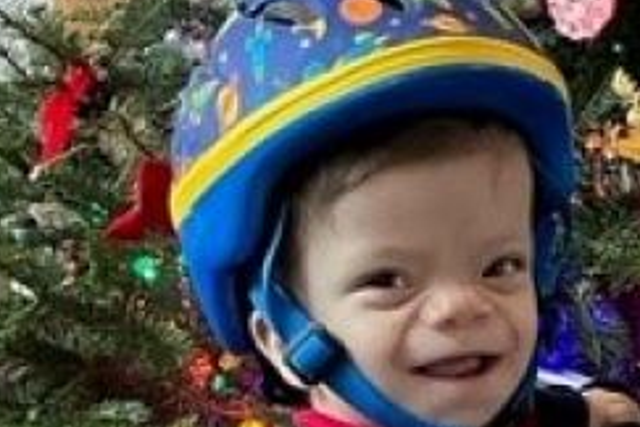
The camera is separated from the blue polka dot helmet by 177 centimetres.
